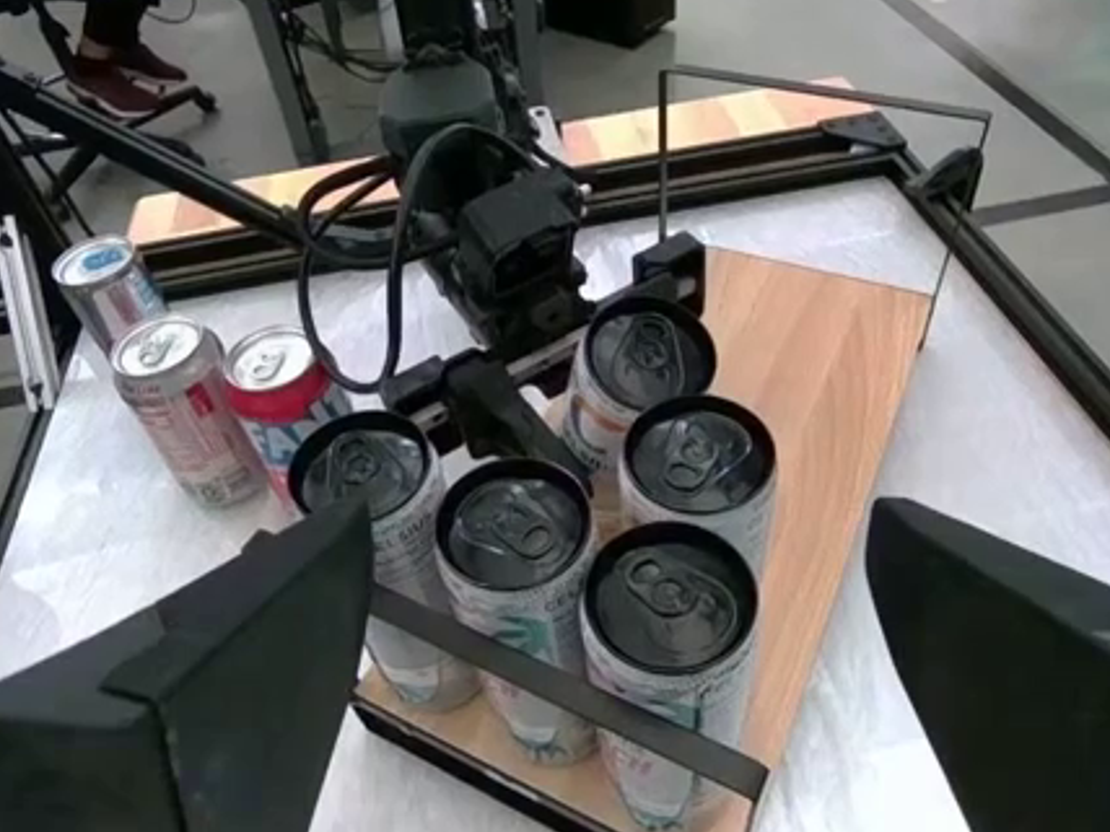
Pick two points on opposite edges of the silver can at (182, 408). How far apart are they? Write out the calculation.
True span: about 12.5 cm
Endpoints: (152, 319), (215, 503)
Span in pixels = sqrt((215 - 152)^2 + (503 - 319)^2) = 194 px
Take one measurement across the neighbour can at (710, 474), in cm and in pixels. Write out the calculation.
True span: about 5.7 cm
Endpoints: (626, 439), (774, 502)
Span in pixels = sqrt((774 - 626)^2 + (502 - 439)^2) = 161 px
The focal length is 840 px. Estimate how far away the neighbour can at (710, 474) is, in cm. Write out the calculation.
Distance from the camera = focal length * true span / span in pixels = 840 * 5.7 / 161 = 29.7 cm
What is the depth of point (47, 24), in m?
2.64
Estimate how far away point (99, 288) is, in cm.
52.9
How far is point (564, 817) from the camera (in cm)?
38.3
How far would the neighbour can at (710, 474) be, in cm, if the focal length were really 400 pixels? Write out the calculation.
Distance from the camera = focal length * true span / span in pixels = 400 * 5.7 / 161 = 14.2 cm
